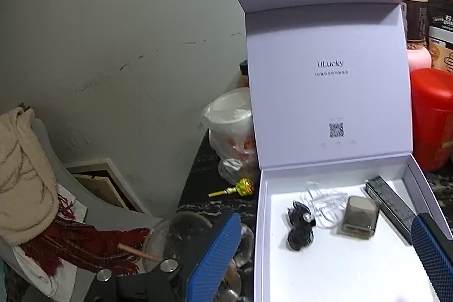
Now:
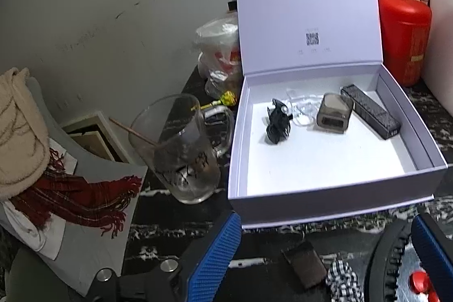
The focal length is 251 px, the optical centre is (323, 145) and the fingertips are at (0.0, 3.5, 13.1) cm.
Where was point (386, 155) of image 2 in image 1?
[411, 264]
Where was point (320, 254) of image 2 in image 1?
out of view
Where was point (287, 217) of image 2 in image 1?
out of view
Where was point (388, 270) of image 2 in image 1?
out of view
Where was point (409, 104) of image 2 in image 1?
[437, 205]
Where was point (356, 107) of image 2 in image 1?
[382, 207]
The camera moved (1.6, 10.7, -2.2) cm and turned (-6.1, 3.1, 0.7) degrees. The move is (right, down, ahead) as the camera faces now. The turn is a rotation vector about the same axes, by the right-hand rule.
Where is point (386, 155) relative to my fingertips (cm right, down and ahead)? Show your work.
Same point in image 1: (411, 264)
Lens distortion: too large to triangulate
Depth by eye ~ 32.4 cm
Right of the camera = (x - centre x) * depth / focal length = (386 - 323) * 32.4 / 251 = 8.1 cm
Down from the camera = (y - centre y) * depth / focal length = (155 - 145) * 32.4 / 251 = 1.3 cm
From the fingertips = (right, down, depth) - fingertips = (8.1, 1.3, 32.4) - (0.0, 3.5, 13.1) = (8.1, -2.2, 19.3) cm
Between the fingers? no
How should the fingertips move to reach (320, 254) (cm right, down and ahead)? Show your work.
Same point in image 1: out of view, so can't triangulate
Depth by eye ~ 23.8 cm
Right of the camera ~ -0.3 cm
Down from the camera ~ 11.0 cm
From the fingertips = (right, down, depth) - fingertips = (-0.3, 11.0, 23.8) - (0.0, 3.5, 13.1) = (-0.3, 7.5, 10.7) cm
Between the fingers? no
